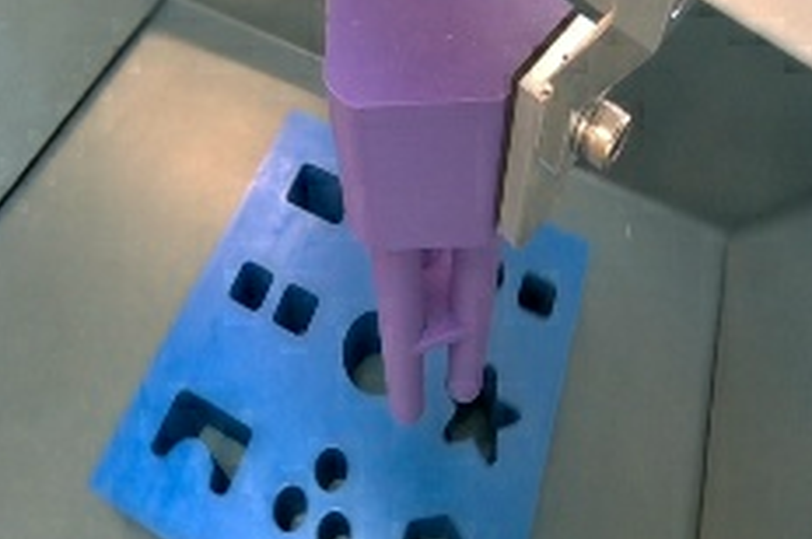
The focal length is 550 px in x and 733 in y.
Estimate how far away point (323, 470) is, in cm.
31.0
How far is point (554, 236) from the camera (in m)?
0.365
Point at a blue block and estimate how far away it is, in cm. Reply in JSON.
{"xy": [250, 446], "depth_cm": 30.3}
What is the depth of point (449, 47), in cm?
12.4
